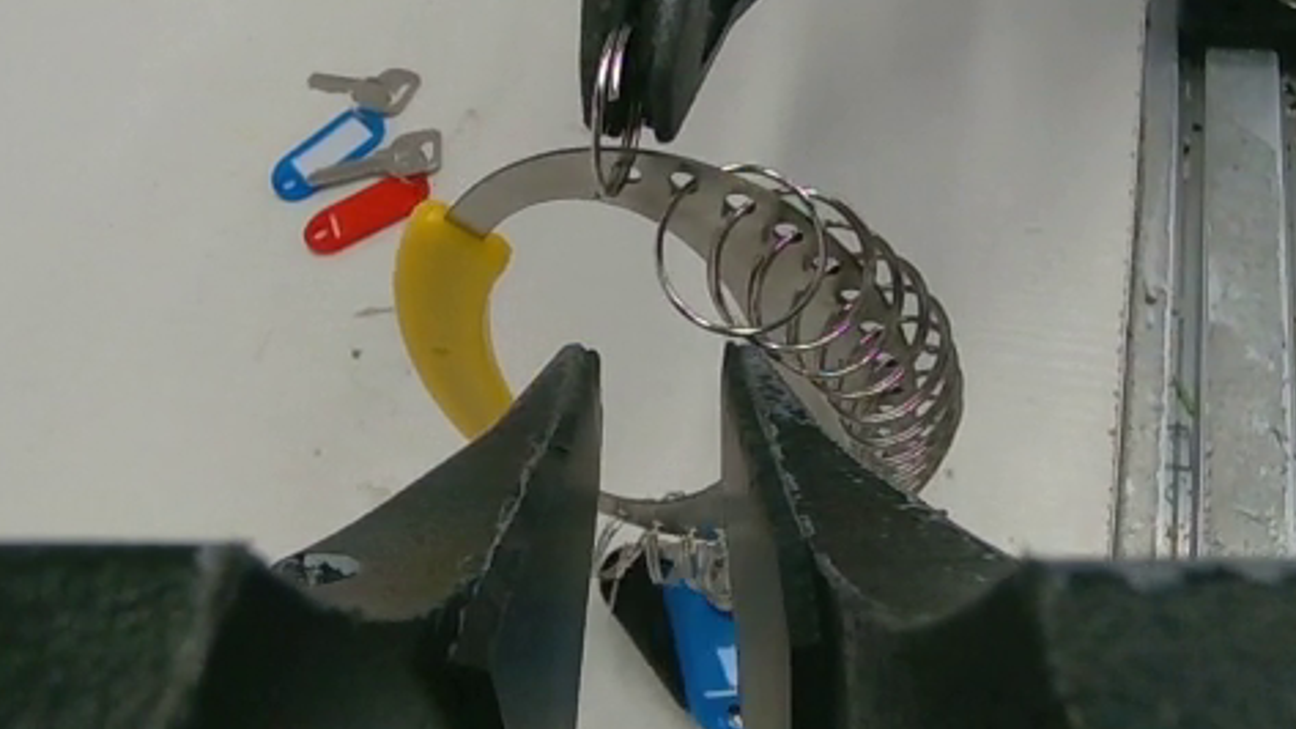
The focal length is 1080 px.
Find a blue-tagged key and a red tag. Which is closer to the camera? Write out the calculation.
Blue-tagged key: at (713, 661), depth ≈ 25.5 cm
Red tag: at (365, 215), depth ≈ 38.8 cm
Depths: 25.5 < 38.8
Closer to the camera: blue-tagged key
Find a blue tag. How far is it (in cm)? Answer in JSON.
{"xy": [330, 154], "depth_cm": 41.1}
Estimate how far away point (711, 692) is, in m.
0.253
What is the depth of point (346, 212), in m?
0.391
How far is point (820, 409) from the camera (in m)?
0.167
